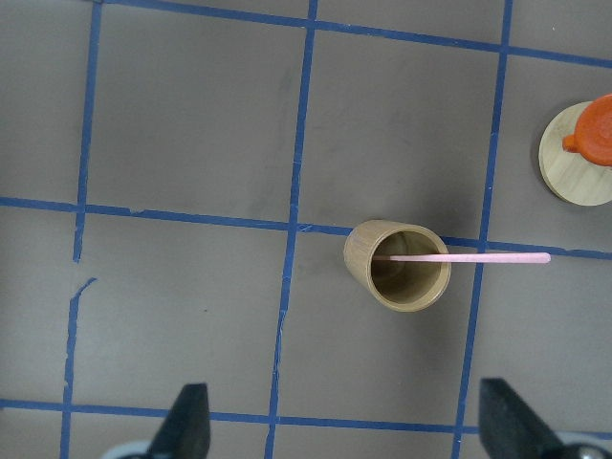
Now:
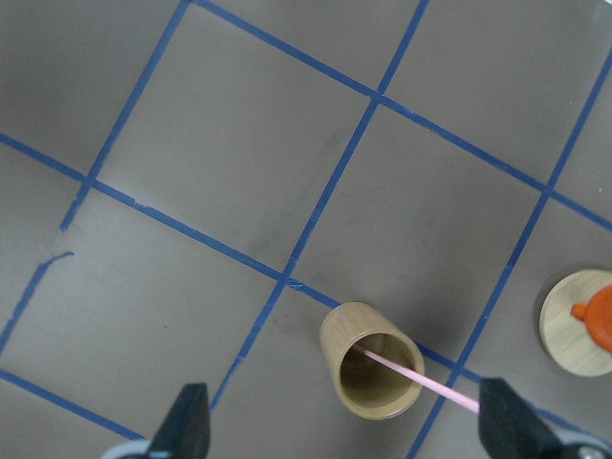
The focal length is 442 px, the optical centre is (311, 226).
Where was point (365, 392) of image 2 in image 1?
[405, 292]
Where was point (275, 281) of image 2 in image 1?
[286, 232]
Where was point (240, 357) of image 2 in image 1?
[283, 310]
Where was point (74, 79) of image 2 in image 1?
[27, 121]
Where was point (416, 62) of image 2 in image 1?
out of view
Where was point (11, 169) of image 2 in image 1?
[8, 226]
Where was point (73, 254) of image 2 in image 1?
[96, 279]
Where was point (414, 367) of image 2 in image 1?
[438, 251]
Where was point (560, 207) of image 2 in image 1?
[522, 60]
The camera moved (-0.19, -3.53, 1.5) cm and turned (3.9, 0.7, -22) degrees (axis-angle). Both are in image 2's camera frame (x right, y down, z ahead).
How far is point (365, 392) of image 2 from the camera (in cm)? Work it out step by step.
In image 1: (405, 292)
Lens distortion: small
With the camera's turn undone = (405, 292) rotated by (-3.9, -0.7, 22) degrees = (363, 352)
Disparity in y = 352 - 392 = -40 px
Pixels from centre = 352 - 226 = 126 px
Depth = (focal length * move down - pixels from centre * move ahead) / disparity = (442 * (-3.53) - 126 * 1.5) / (-40) = (-1560.26 - 189) / (-40) = -1749.26 / (-40) = 43.7 cm
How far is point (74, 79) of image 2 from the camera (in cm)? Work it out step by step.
In image 1: (27, 121)
Lens distortion: small
With the camera's turn undone = (27, 121) rotated by (-3.9, -0.7, 22) degrees = (79, 53)
Disparity in y = 53 - 79 = -26 px
Pixels from centre = 53 - 226 = -173 px
Depth = (focal length * move down - pixels from centre * move ahead) / disparity = (442 * (-3.53) - (-173) * 1.5) / (-26) = (-1560.26 - (-259.5)) / (-26) = -1300.76 / (-26) = 50.0 cm
